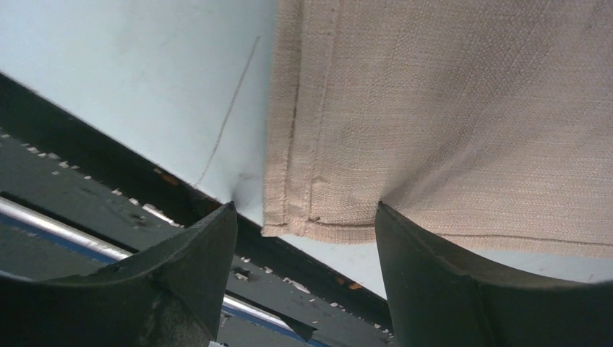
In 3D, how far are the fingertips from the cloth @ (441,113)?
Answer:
73 mm
